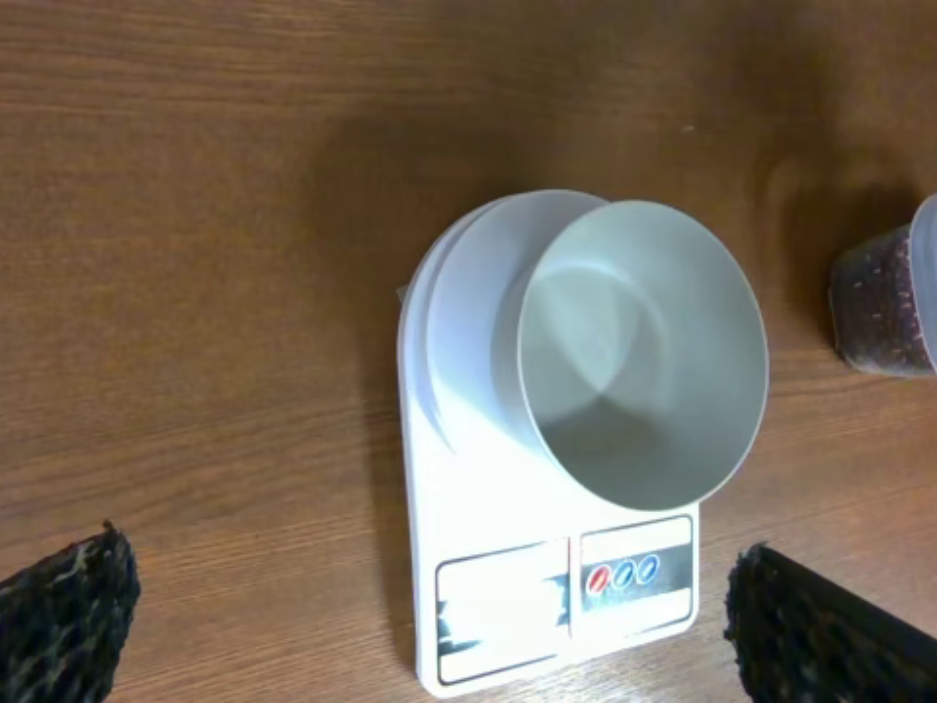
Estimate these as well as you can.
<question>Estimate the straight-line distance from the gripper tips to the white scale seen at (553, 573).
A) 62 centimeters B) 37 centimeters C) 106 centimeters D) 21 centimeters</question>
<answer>D</answer>
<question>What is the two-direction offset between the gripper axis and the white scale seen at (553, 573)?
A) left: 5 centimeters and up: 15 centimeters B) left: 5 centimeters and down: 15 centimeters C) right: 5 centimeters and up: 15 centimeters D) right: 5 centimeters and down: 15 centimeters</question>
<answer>D</answer>
